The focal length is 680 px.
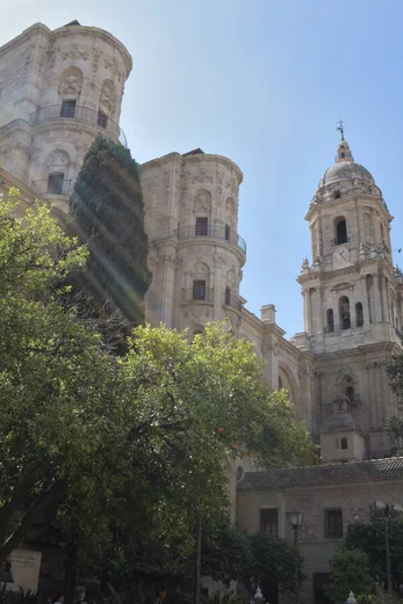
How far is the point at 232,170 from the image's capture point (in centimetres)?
3595

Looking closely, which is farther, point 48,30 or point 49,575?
point 48,30

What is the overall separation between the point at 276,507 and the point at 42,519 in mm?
13452

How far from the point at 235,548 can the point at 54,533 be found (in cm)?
666

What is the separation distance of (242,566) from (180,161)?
2099 cm

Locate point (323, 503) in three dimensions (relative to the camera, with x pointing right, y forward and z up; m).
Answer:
(4.83, 26.79, -8.01)

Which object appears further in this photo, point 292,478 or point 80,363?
point 292,478

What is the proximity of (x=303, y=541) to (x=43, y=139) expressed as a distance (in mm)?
21340

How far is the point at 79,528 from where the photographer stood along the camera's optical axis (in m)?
13.0

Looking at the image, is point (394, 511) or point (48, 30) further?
point (48, 30)

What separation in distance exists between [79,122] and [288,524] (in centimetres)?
2043

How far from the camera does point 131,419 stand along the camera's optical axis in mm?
12087

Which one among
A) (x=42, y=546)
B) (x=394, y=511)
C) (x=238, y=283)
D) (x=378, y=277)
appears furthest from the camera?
(x=378, y=277)

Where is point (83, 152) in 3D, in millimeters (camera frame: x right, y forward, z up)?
(-5524, 31496, 6986)

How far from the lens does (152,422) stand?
41.6 ft

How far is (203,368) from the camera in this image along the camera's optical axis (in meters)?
13.3

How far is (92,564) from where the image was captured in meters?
16.0

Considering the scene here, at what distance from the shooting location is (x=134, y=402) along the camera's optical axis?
40.3ft

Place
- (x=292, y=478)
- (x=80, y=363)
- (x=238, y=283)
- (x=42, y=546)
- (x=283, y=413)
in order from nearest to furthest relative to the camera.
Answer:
(x=80, y=363) < (x=283, y=413) < (x=42, y=546) < (x=292, y=478) < (x=238, y=283)

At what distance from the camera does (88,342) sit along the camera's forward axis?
37.1 feet

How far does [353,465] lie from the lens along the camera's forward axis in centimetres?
2750

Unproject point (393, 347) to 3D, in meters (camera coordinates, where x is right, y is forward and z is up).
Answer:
(12.69, 44.69, -3.00)

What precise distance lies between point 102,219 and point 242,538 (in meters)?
12.3
